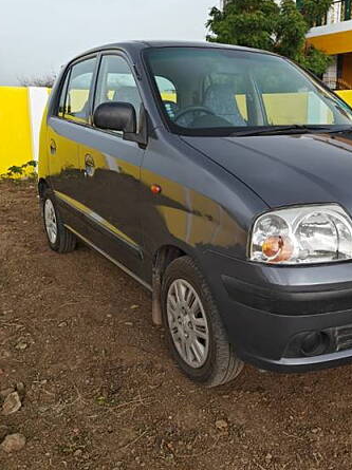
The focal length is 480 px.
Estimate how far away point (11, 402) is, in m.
2.164
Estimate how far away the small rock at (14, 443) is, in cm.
191.3
